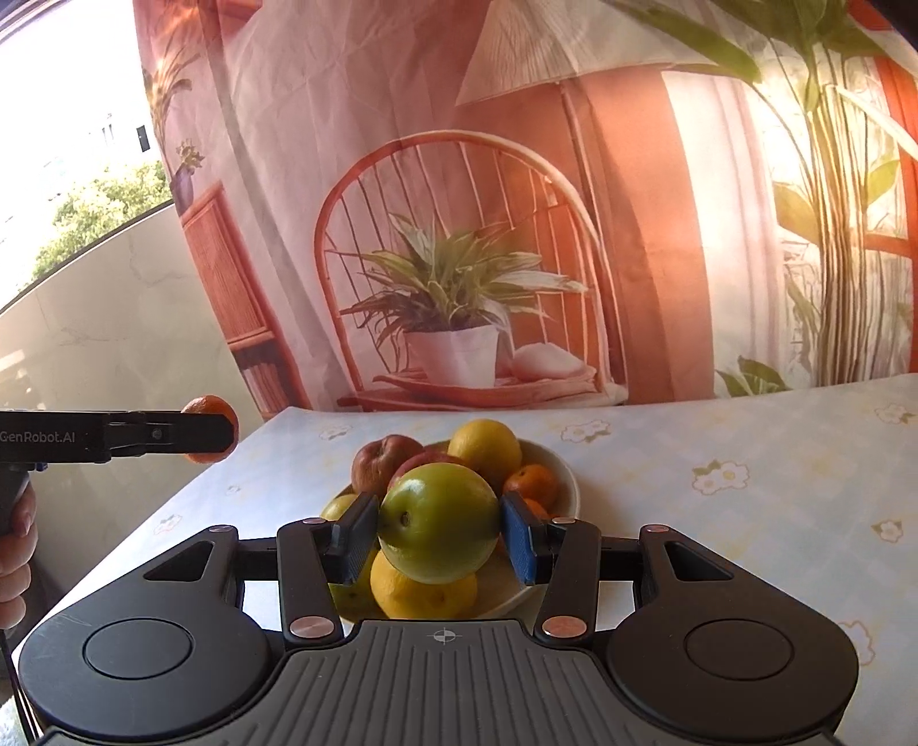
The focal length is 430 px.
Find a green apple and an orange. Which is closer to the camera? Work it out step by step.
Green apple: pixel (441, 514), depth ≈ 12.8 cm
Orange: pixel (537, 485), depth ≈ 27.1 cm
Compare the depths: 12.8 < 27.1
Closer: green apple
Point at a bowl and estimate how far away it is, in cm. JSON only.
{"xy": [495, 583], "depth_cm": 23.4}
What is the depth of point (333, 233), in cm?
54.9
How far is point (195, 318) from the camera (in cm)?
92.3
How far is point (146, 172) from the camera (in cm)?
474.2
